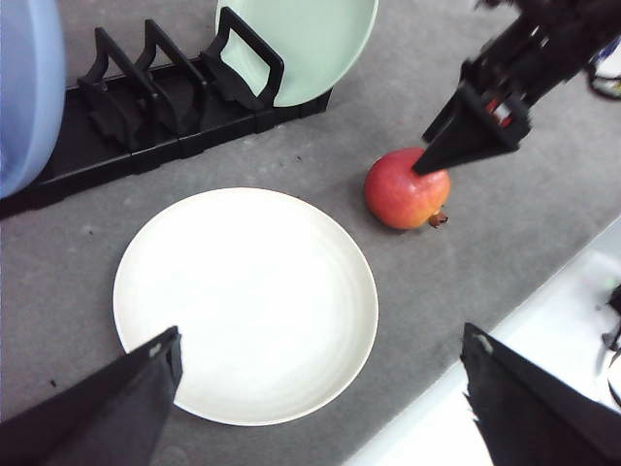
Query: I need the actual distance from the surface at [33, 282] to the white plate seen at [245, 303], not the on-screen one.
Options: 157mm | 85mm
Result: 157mm
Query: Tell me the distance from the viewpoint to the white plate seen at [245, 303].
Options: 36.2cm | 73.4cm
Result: 36.2cm
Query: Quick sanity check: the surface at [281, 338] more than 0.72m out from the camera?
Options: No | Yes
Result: No
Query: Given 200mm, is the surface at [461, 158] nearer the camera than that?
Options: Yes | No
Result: No
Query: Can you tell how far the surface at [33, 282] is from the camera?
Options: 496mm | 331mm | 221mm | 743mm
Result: 331mm
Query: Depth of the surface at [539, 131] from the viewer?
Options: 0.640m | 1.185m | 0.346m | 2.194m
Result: 0.640m
